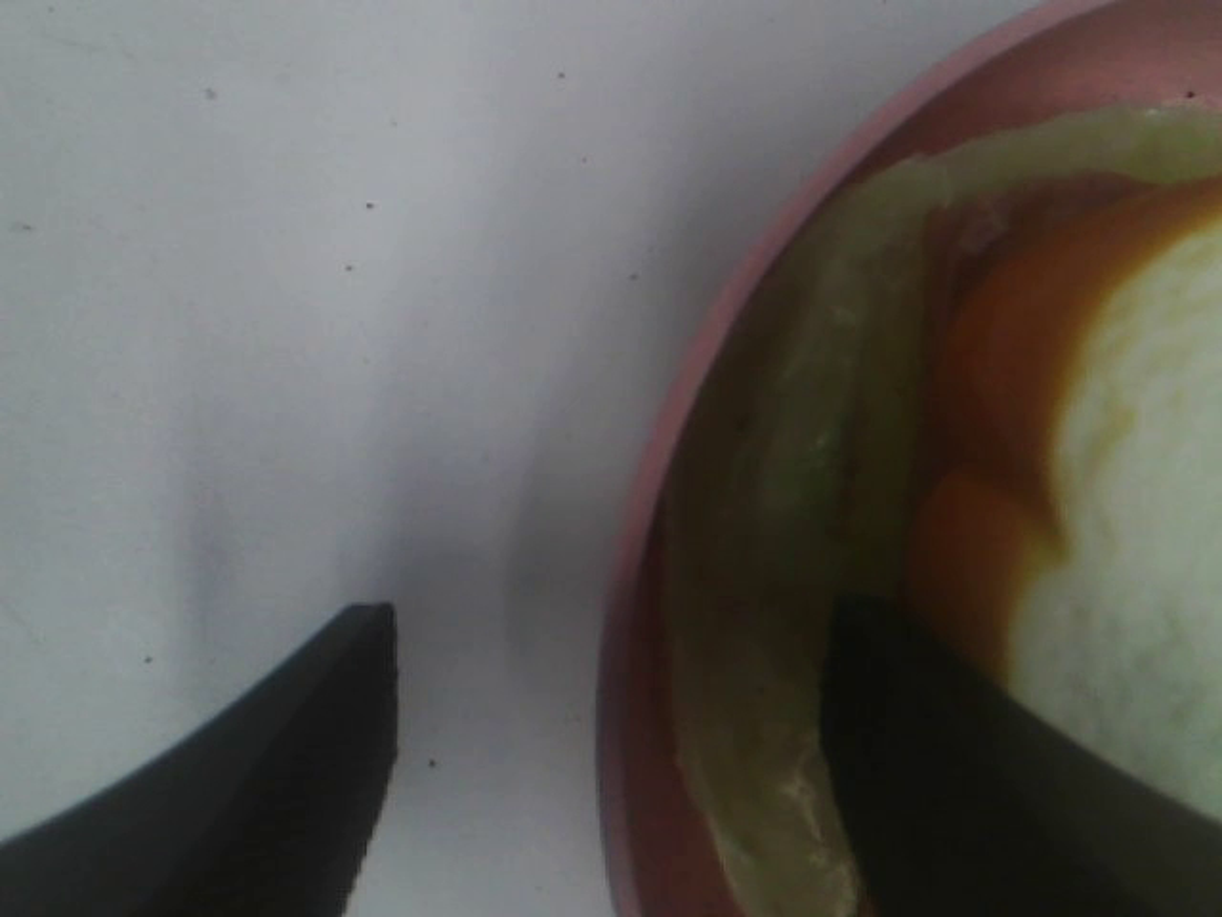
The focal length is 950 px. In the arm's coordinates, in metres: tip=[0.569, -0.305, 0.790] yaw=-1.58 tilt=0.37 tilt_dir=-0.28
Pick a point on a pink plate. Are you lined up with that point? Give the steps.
Pink plate: at (640, 631)
Going straight down, the gripper lands at: (583, 610)
Error right in the picture ≈ 0.006 m
Error up in the picture ≈ 0.002 m
Picture right, in the arm's axes = (cos(yaw), sin(yaw)) = (cos(-1.58), sin(-1.58)) = (-0.009, -1.000)
Picture up, in the arm's axes = (-sin(yaw), cos(yaw)) = (1.000, -0.009)
Move = error right × picture right + error up × picture up = 0.006 × (-0.009, -1.000) + 0.002 × (1.000, -0.009) = (0.002, -0.006) m
New position = tip + move = (0.569, -0.305) + (0.002, -0.006) = (0.571, -0.311) m
Distance to move = √(0.002² + (-0.006)²) = 0.006 m
Lined up (within 0.02 m)? 0.006 < 0.02, so yes
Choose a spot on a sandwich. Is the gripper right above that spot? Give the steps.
Sandwich: at (1146, 574)
Going straight down, the gripper lands at: (583, 610)
Error right in the picture ≈ 0.058 m
Error up in the picture ≈ 0.016 m
Picture right, in the arm's axes = (cos(yaw), sin(yaw)) = (cos(-1.58), sin(-1.58)) = (-0.009, -1.000)
Picture up, in the arm's axes = (-sin(yaw), cos(yaw)) = (1.000, -0.009)
Move = error right × picture right + error up × picture up = 0.058 × (-0.009, -1.000) + 0.016 × (1.000, -0.009) = (0.015, -0.058) m
New position = tip + move = (0.569, -0.305) + (0.015, -0.058) = (0.584, -0.363) m
Distance to move = √(0.015² + (-0.058)²) = 0.060 m
Lined up (within 0.02 m)? 0.060 ≥ 0.02, so no
